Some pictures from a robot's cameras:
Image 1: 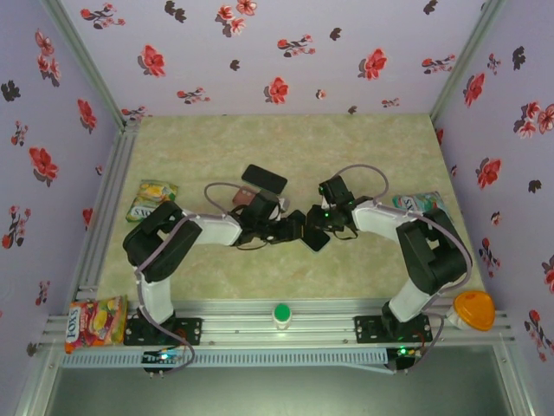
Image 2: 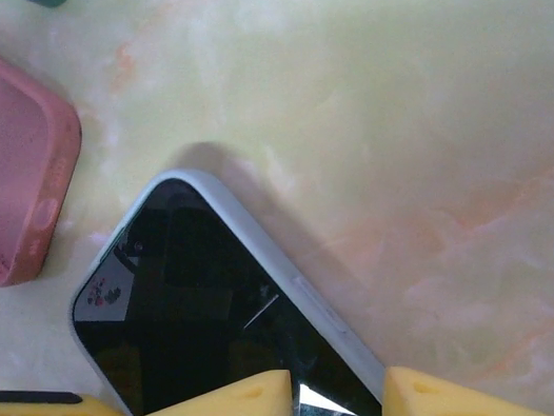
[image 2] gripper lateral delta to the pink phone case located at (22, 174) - 11.5 cm to the left
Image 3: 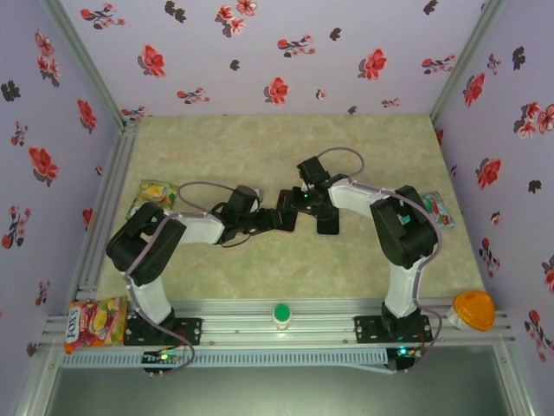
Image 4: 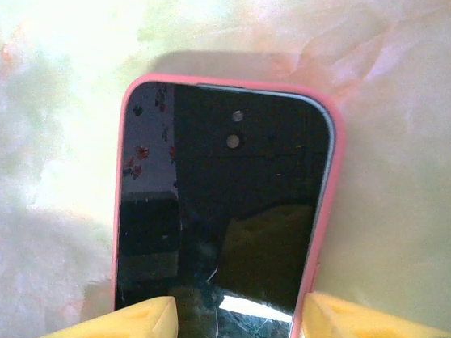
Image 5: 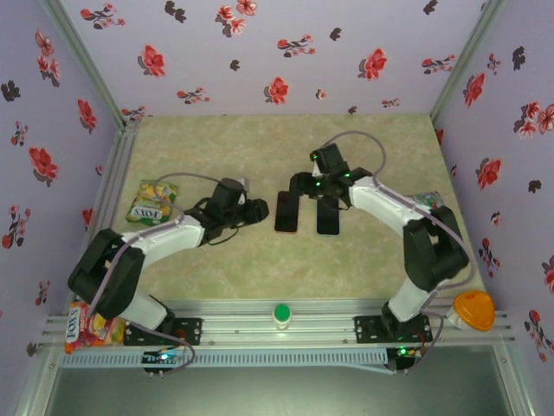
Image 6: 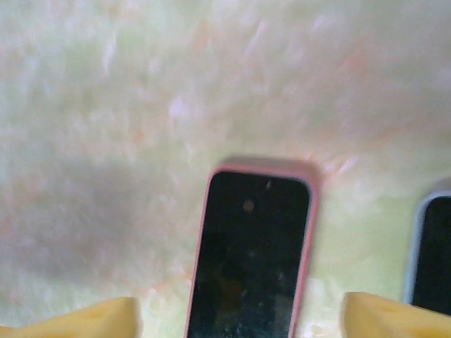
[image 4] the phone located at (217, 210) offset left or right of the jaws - 0.7 cm to the left
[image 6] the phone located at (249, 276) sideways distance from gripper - 0.7 cm to the right
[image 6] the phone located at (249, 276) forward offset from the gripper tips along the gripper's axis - 8.9 cm
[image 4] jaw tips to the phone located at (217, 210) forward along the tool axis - 1.6 cm
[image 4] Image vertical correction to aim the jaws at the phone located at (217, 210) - up
